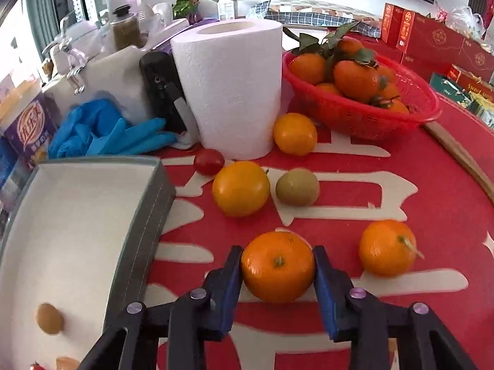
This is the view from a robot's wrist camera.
If the orange at (277,263) and the cherry tomato at (210,161) were towed in a line straight toward the camera, would the cherry tomato at (210,161) be in front?
A) no
B) yes
-> A)
To stop the cherry tomato at (210,161) from being pushed sideways into the kiwi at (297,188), which side of the cherry tomato at (210,161) should a stopper go on, right or left, as the camera sees it?
A) right
B) left
-> A)
After rotating the picture a whole turn, is the cherry tomato at (210,161) on the right or left of the kiwi?
A) right
B) left
-> B)
If a sonar at the camera pinged, whose echo would come back last, the cherry tomato at (210,161) or the orange at (277,263)?
A) the cherry tomato
B) the orange
-> A)
